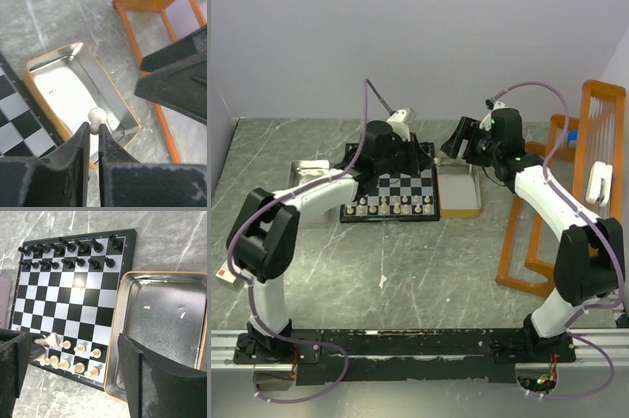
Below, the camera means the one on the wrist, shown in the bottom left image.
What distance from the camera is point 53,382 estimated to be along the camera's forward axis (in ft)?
1.257

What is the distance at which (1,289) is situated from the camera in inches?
17.62

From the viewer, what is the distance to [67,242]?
354mm

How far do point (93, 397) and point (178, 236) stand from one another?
31.3cm

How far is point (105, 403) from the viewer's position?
1.092 feet

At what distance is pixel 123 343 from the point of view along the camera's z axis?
0.132 m

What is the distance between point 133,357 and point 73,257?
0.312 m

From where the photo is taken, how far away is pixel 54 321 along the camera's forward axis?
14.83 inches

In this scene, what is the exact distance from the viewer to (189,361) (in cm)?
28.5

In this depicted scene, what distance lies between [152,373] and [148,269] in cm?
27.2

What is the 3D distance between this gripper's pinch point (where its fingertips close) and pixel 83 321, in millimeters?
202

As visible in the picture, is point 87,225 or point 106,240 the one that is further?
point 87,225

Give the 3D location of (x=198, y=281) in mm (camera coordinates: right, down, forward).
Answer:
(134, -47, 283)

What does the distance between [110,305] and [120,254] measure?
0.302 ft

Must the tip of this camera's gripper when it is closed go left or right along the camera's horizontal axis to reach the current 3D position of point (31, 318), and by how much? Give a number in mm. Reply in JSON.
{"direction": "left", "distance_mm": 140}

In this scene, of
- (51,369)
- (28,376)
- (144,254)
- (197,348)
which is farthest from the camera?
(28,376)

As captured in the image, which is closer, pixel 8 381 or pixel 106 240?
pixel 8 381

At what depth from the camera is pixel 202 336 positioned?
0.879 ft

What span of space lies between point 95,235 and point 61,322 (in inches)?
7.09

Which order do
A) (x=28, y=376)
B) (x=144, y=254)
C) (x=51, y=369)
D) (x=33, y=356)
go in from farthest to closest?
(x=28, y=376)
(x=51, y=369)
(x=144, y=254)
(x=33, y=356)

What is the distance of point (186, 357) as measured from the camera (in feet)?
0.943

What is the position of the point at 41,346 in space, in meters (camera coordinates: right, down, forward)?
(-0.064, 0.033, 0.188)

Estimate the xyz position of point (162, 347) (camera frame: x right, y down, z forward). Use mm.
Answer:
(91, 51, 302)

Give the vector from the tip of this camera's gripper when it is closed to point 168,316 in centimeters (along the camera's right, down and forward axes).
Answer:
(12.2, -1.6, 15.7)

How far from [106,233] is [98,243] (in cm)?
2.6

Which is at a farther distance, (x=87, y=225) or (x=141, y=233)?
(x=87, y=225)

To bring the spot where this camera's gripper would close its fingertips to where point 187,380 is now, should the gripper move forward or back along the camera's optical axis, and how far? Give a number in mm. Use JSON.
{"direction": "back", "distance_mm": 93}
